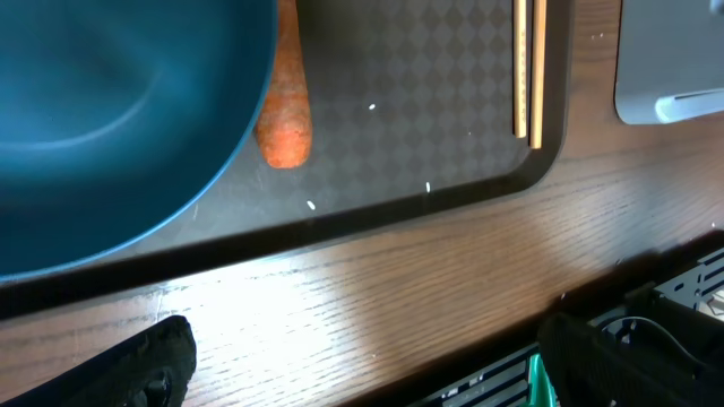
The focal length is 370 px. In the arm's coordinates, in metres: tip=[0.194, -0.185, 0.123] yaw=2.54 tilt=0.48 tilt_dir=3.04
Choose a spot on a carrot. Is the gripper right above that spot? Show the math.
Carrot: at (285, 119)
Spot straight below the gripper: (267, 215)
Error right in the picture ≈ 0.006 m
Error up in the picture ≈ 0.054 m
Picture right, in the arm's axes = (cos(yaw), sin(yaw)) = (cos(2.54), sin(2.54)) = (-0.824, 0.566)
Picture up, in the arm's axes = (-sin(yaw), cos(yaw)) = (-0.566, -0.824)
Move = error right · picture right + error up · picture up = 0.006 · (-0.824, 0.566) + 0.054 · (-0.566, -0.824) = (-0.036, -0.041) m
Goal = tip + move = (0.194, -0.185) + (-0.036, -0.041) = (0.158, -0.226) m
Distance to move = √((-0.036)² + (-0.041)²) = 0.055 m
Lined up (within 0.02 m)? 0.055 ≥ 0.02, so no
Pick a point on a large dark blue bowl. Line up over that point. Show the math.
Large dark blue bowl: at (134, 75)
Spot straight below the gripper: (267, 215)
Error right in the picture ≈ -0.058 m
Error up in the picture ≈ 0.073 m
Picture right, in the arm's axes = (cos(yaw), sin(yaw)) = (cos(2.54), sin(2.54)) = (-0.824, 0.566)
Picture up, in the arm's axes = (-sin(yaw), cos(yaw)) = (-0.566, -0.824)
Move = error right · picture right + error up · picture up = -0.058 · (-0.824, 0.566) + 0.073 · (-0.566, -0.824) = (0.006, -0.093) m
Goal = tip + move = (0.194, -0.185) + (0.006, -0.093) = (0.200, -0.278) m
Distance to move = √(0.006² + (-0.093)²) = 0.093 m
Lined up before moving (within 0.02 m)? 0.093 ≥ 0.02, so no
